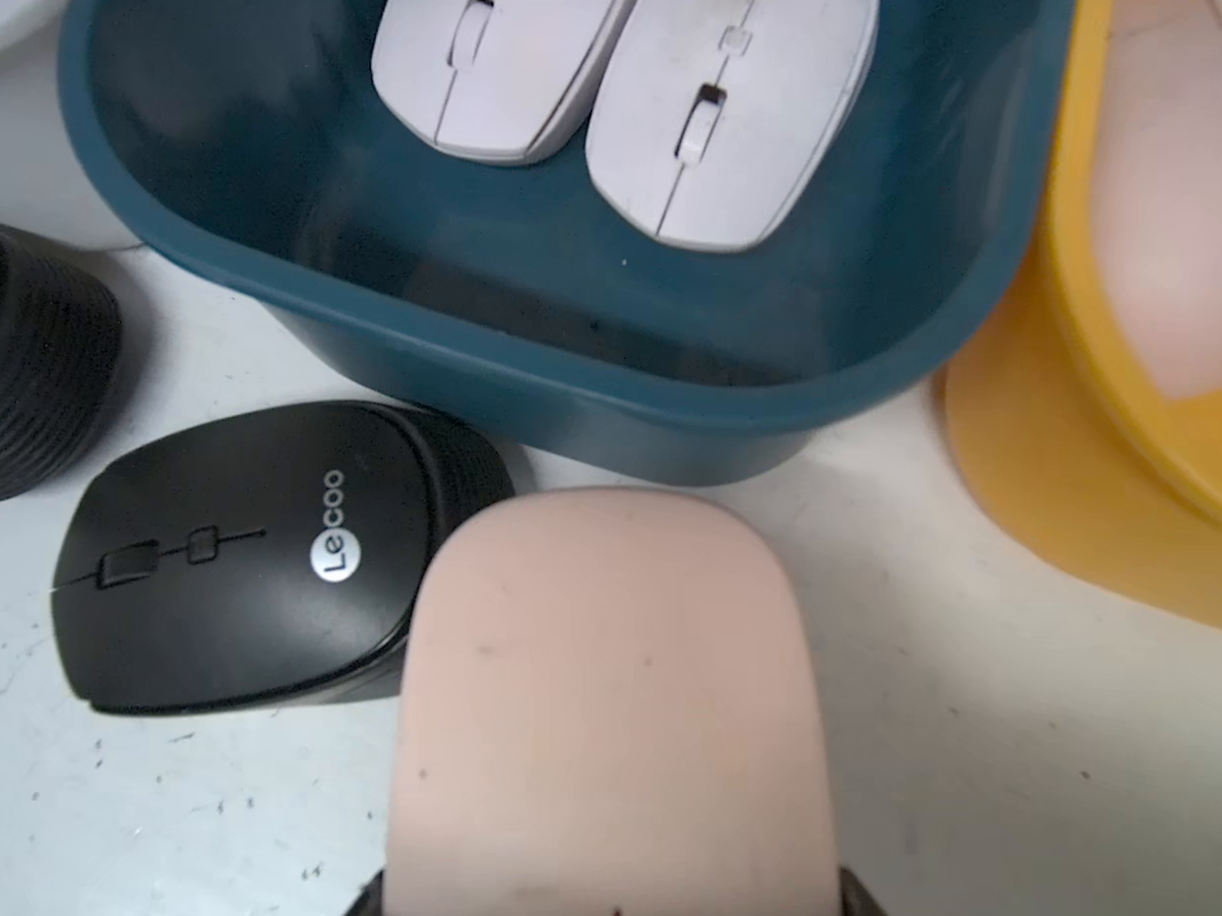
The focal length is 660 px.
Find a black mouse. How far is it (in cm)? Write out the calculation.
Pixel: (251, 542)
Edges: (269, 409), (295, 697)
Size in pixels = sqrt((295 - 269)^2 + (697 - 409)^2) = 289 px
Actual size ≈ 5.6 cm
Distance from the camera = focal length * actual size / size in pixels = 660 * 5.6 / 289 = 12.8 cm
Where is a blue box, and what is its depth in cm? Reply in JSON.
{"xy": [467, 283], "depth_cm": 17.1}
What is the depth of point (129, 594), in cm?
13.2
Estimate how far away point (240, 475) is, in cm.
13.3
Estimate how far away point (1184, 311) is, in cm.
14.1
